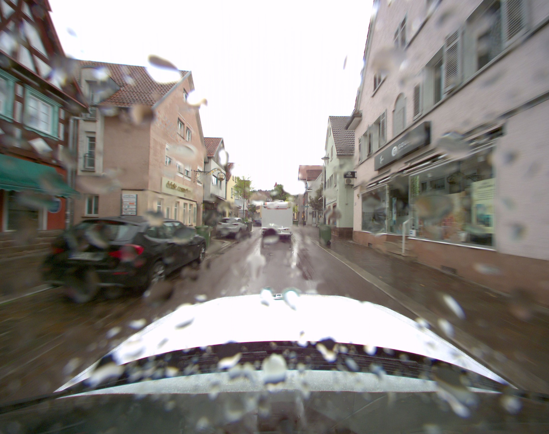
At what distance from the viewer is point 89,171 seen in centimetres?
1146

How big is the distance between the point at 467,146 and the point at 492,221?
73.4 inches

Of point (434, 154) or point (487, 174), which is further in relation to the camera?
point (434, 154)

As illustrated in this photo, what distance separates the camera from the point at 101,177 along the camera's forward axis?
11083 millimetres

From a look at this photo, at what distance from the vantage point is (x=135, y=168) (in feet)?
39.3

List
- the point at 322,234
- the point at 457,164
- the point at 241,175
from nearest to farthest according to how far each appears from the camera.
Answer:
the point at 457,164
the point at 322,234
the point at 241,175

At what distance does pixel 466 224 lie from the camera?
17.2 ft

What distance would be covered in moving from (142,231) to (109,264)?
75 cm

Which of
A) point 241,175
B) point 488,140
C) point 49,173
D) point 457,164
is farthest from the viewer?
point 241,175

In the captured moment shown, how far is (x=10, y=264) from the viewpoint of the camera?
605cm

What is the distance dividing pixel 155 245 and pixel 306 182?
1654 inches

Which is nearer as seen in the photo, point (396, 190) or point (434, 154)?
point (434, 154)

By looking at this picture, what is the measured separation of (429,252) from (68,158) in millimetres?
13516

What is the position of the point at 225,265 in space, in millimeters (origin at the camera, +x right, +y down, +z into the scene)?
(-1744, 1608, 6791)

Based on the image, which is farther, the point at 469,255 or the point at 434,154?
the point at 434,154

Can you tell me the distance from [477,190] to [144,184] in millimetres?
14461

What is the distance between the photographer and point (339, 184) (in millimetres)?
16407

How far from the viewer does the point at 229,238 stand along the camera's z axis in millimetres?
14450

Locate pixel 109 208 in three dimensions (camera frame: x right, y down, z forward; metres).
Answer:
(-9.68, -0.42, 11.78)

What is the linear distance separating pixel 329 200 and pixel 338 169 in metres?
4.67

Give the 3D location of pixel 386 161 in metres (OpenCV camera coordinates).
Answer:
(4.41, -2.19, 8.41)

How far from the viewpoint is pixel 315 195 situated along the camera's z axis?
36687 millimetres

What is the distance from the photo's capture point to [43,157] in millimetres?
7399
